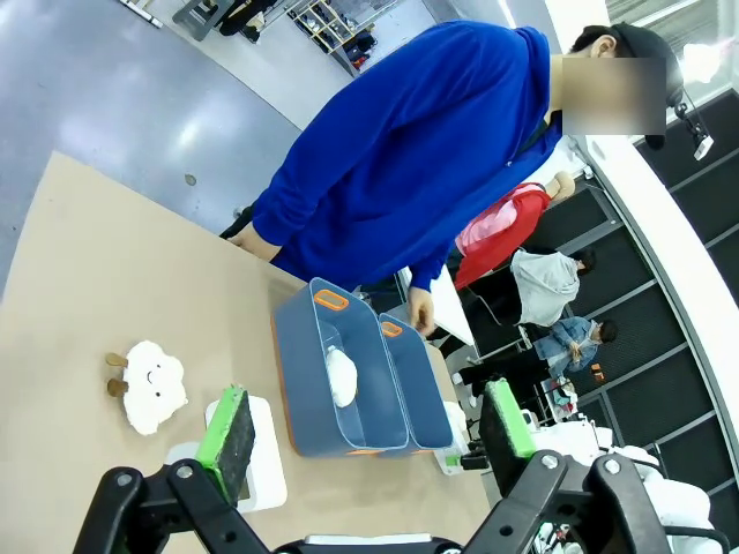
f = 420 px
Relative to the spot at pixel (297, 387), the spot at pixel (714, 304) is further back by 2.62 meters.
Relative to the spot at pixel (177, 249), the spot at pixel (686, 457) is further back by 2.49 meters.
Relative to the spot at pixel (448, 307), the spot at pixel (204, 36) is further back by 0.58 meters.
